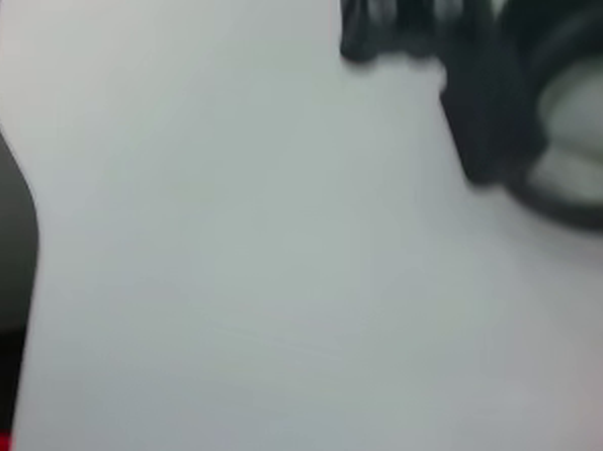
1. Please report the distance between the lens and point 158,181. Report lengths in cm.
35.1
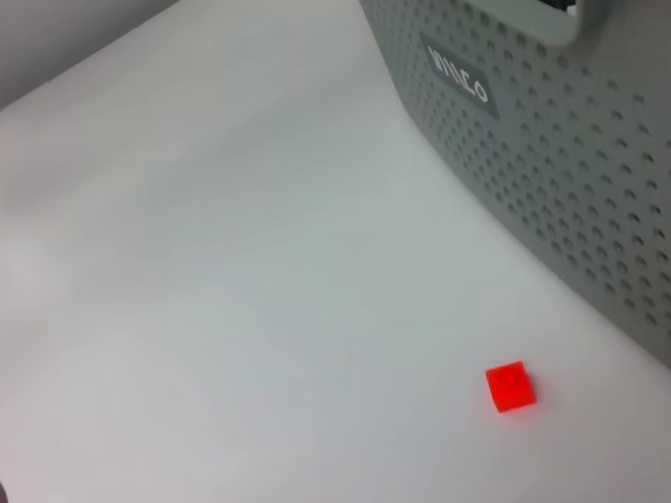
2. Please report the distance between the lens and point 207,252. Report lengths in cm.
46.7
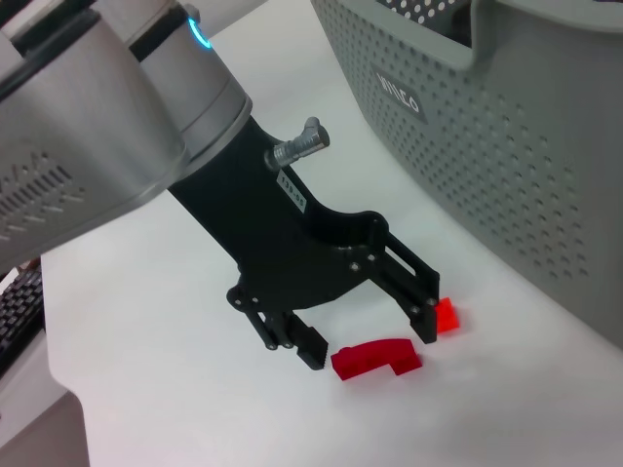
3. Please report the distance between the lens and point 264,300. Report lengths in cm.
27.6
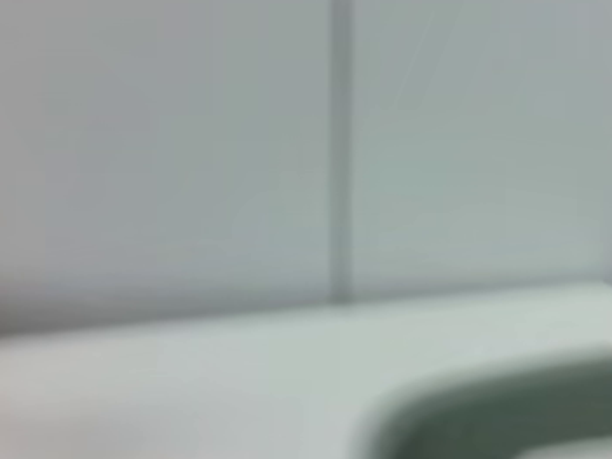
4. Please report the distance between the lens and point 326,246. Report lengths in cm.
73.5
